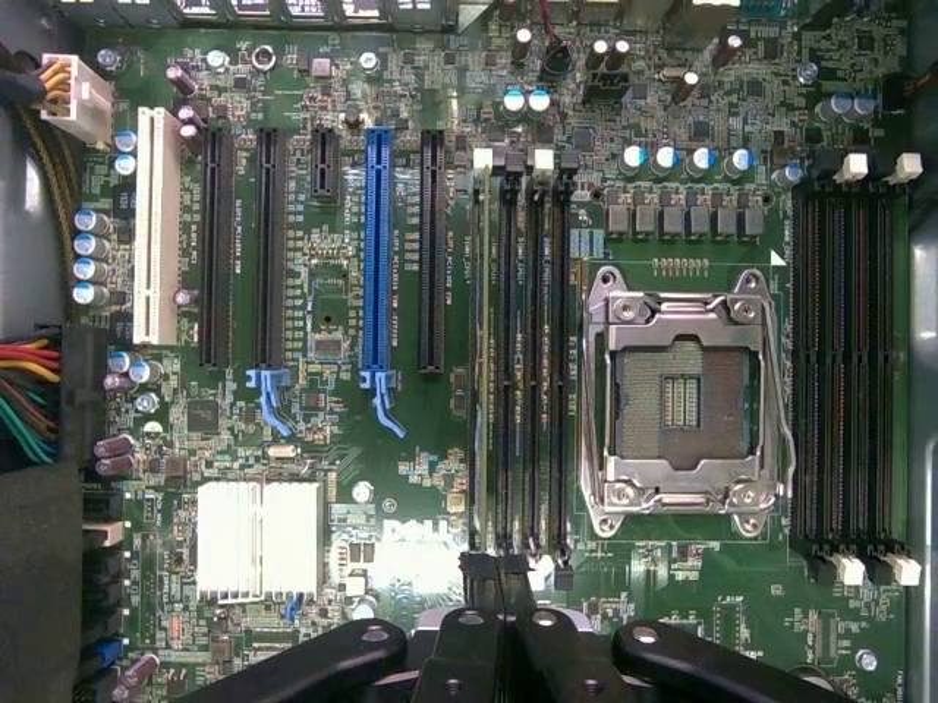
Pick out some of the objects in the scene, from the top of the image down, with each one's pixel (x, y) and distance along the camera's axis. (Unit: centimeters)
1. cylindrical capacitor: [522, 44], 21.5 cm
2. cylindrical capacitor: [729, 47], 21.6 cm
3. cylindrical capacitor: [598, 51], 21.4 cm
4. cylindrical capacitor: [616, 57], 21.7 cm
5. cylindrical capacitor: [182, 82], 21.5 cm
6. cylindrical capacitor: [688, 82], 21.5 cm
7. cylindrical capacitor: [834, 107], 21.9 cm
8. black PCIe slot: [270, 142], 21.6 cm
9. cylindrical capacitor: [736, 163], 21.8 cm
10. white PCI slot: [159, 167], 20.9 cm
11. cylindrical capacitor: [85, 220], 21.4 cm
12. black PCIe slot: [433, 233], 22.2 cm
13. black PCIe slot: [216, 242], 21.7 cm
14. cylindrical capacitor: [84, 243], 21.4 cm
15. cylindrical capacitor: [88, 270], 21.4 cm
16. cylindrical capacitor: [85, 293], 21.3 cm
17. cylindrical capacitor: [142, 371], 21.4 cm
18. blue PCIe slot: [375, 374], 21.1 cm
19. cylindrical capacitor: [120, 444], 21.7 cm

